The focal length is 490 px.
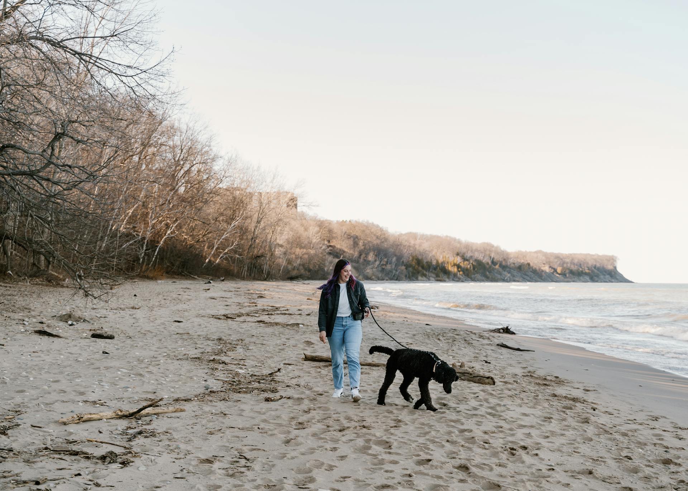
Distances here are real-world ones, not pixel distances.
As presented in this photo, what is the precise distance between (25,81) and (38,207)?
6.22 ft

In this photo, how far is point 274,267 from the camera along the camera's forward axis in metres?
55.4

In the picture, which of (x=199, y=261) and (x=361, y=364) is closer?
(x=361, y=364)

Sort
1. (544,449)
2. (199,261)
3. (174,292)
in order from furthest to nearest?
(199,261) → (174,292) → (544,449)

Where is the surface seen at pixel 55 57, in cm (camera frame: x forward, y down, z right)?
(690, -266, -407)

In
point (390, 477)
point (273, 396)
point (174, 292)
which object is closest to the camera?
point (390, 477)

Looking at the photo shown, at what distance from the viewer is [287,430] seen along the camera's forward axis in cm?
524

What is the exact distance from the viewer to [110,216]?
24.3ft

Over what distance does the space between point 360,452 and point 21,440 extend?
10.0ft

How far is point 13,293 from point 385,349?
15.0 metres

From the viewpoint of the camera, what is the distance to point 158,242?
36594mm

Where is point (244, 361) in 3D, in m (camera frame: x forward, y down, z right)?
(8.95, 2.14, -1.82)

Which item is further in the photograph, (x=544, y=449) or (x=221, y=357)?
(x=221, y=357)

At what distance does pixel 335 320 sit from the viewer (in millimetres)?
6629

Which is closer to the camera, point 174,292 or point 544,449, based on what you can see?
point 544,449

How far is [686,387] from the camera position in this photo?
31.8 feet

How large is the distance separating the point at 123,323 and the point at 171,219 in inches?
971

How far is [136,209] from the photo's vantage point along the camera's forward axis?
1281 inches

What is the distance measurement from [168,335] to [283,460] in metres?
7.77

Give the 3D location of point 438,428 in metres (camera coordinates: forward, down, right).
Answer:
(5.61, 2.11, 1.09)

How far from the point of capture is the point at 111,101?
292 inches

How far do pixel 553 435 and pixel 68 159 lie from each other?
1099 centimetres

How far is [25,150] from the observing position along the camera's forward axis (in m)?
5.72
